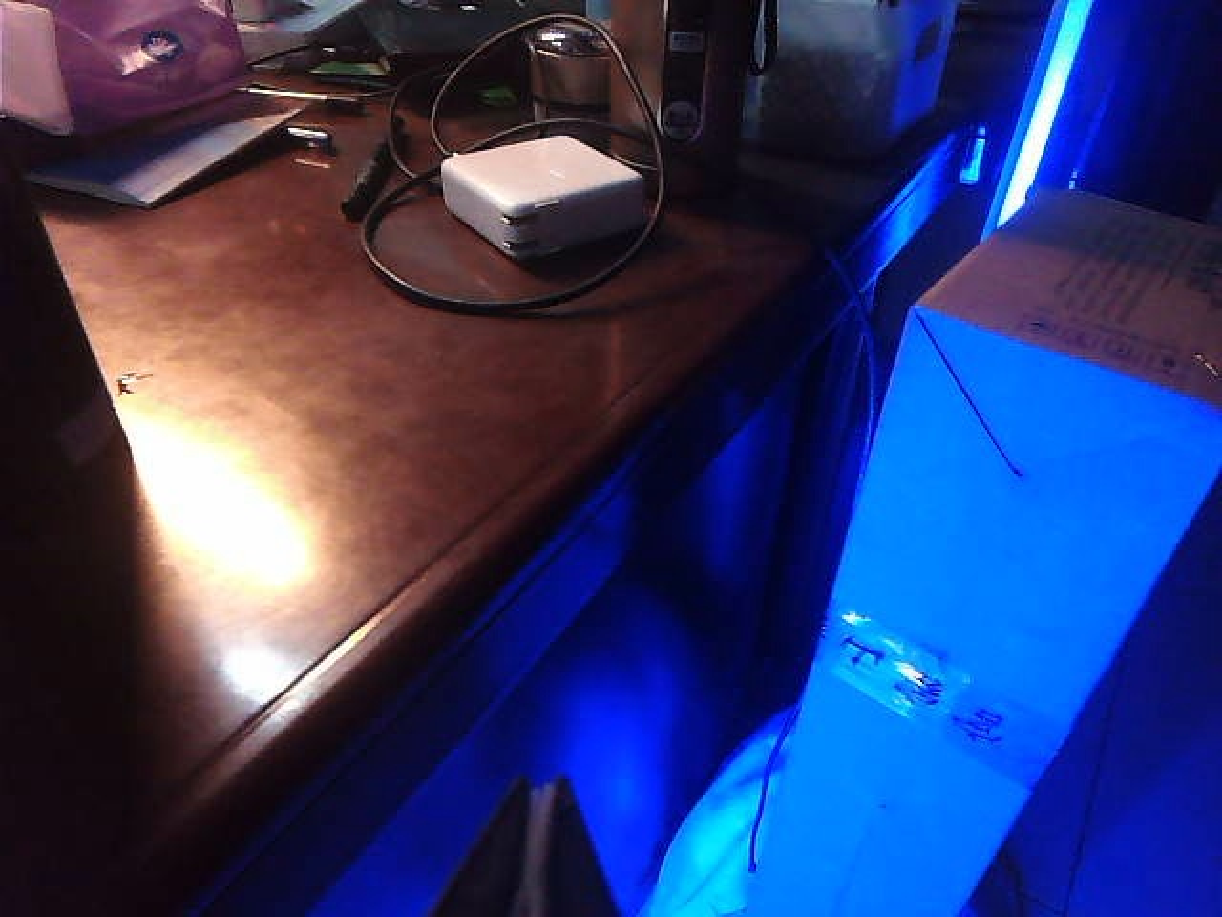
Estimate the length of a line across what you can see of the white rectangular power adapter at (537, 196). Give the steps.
Actual size ≈ 9.6 cm
Edges: (454, 213), (640, 177)
Size in the image = √((640 − 454)² + (213 − 177)²) = 189 px
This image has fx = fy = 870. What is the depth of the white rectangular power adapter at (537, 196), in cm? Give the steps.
Distance = focal length × actual size ÷ size in the image = 870 × 9.6 ÷ 189 = 44.2 cm
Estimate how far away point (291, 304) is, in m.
0.38
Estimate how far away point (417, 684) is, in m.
0.23
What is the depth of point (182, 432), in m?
0.30
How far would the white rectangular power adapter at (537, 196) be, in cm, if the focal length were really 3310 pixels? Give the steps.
Distance = focal length × actual size ÷ size in the image = 3310 × 9.6 ÷ 189 = 168.1 cm
